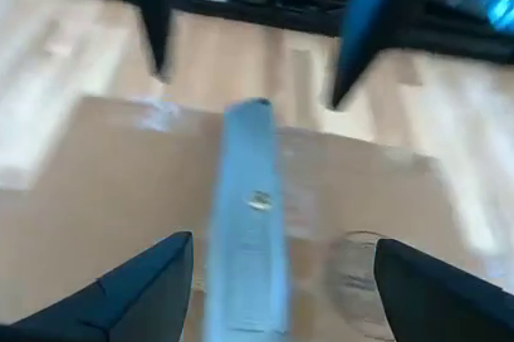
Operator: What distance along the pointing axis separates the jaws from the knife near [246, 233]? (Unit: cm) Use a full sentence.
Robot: Only counting the approach direction, the knife near [246, 233] is forward of the fingertip plane by 4.5 centimeters.
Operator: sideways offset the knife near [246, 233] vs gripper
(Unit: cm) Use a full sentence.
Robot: The TCP must translate sideways to align with the knife near [246, 233], by 1.0 centimeters to the left.
